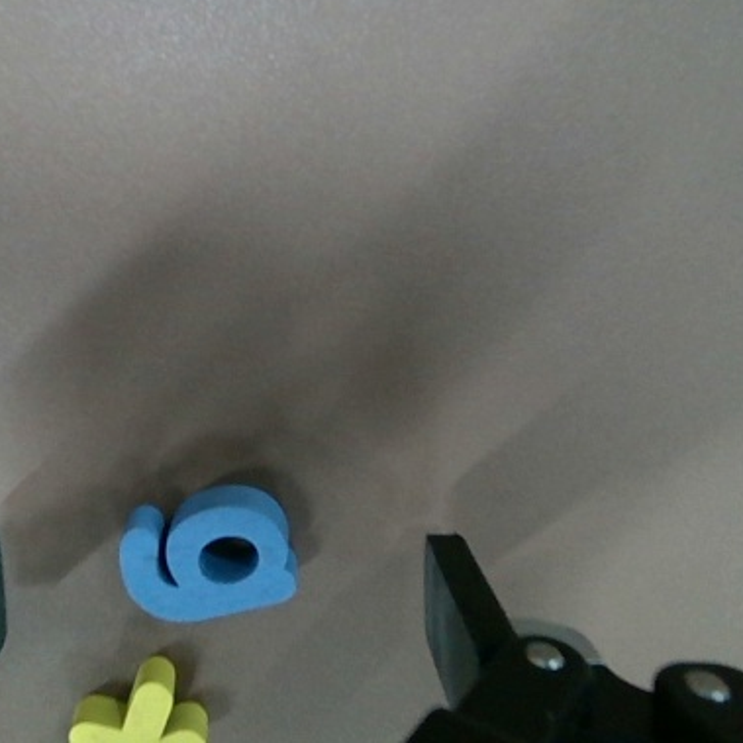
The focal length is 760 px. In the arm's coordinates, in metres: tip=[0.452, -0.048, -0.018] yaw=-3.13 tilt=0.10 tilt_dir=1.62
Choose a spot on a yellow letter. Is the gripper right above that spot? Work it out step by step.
Yellow letter: pixel (140, 712)
Where the gripper would land: (215, 551)
Error right in the image ~ -0.015 m
Error up in the image ~ -0.027 m
Image right, in the arm's axes = (cos(yaw), sin(yaw)) = (cos(-3.13), sin(-3.13)) = (-1.000, -0.012)
Image up, in the arm's axes = (-sin(yaw), cos(yaw)) = (0.012, -1.000)
Move = error right * image right + error up * image up = -0.015 * (-1.000, -0.012) + (-0.027) * (0.012, -1.000) = (0.015, 0.027) m
Target = tip + move = (0.452, -0.048) + (0.015, 0.027) = (0.467, -0.021) m
Distance to move = sqrt(0.015**2 + 0.027**2) = 0.031 m
Lined up (within 0.02 m)? 0.031 >= 0.02, so no
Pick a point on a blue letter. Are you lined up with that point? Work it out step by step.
Blue letter: pixel (212, 551)
Where the gripper would land: (215, 551)
Error right in the image ~ 0.000 m
Error up in the image ~ 0.008 m
Image right, in the arm's axes = (cos(yaw), sin(yaw)) = (cos(-3.13), sin(-3.13)) = (-1.000, -0.012)
Image up, in the arm's axes = (-sin(yaw), cos(yaw)) = (0.012, -1.000)
Move = error right * image right + error up * image up = 0.000 * (-1.000, -0.012) + 0.008 * (0.012, -1.000) = (0.000, -0.008) m
Target = tip + move = (0.452, -0.048) + (0.000, -0.008) = (0.452, -0.056) m
Distance to move = sqrt(0.000**2 + (-0.008)**2) = 0.008 m
Lined up (within 0.02 m)? 0.008 < 0.02, so yes
